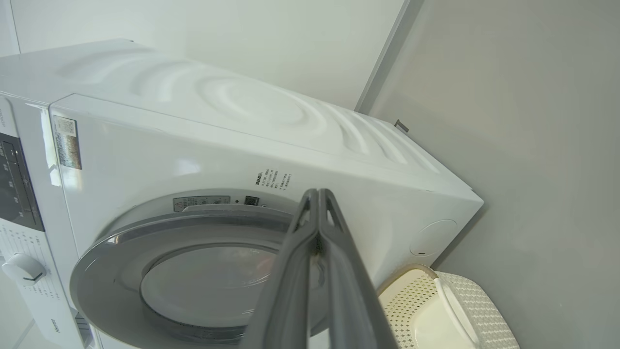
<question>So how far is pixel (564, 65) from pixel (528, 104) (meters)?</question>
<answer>0.082 meters or so.</answer>
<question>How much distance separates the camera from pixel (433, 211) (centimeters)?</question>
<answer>Approximately 43.2 centimeters.</answer>
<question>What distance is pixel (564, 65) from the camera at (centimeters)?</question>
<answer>40.5 centimeters.</answer>
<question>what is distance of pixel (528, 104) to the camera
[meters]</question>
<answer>0.453 meters or so.</answer>
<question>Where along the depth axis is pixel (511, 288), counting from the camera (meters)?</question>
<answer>Roughly 0.406 meters from the viewpoint.</answer>
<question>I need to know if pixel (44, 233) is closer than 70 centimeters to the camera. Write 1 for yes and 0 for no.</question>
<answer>1</answer>
